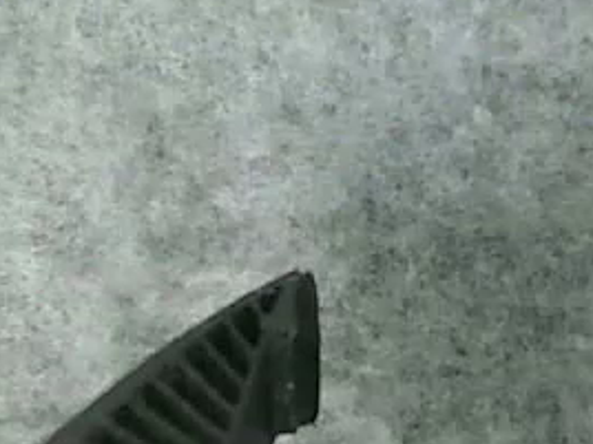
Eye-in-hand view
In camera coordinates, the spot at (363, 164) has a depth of 6 inches.
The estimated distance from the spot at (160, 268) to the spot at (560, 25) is 3 inches.
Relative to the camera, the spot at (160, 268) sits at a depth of 6 inches.
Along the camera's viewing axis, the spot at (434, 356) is 5 inches out.
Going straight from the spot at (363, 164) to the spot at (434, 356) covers 1 inch.
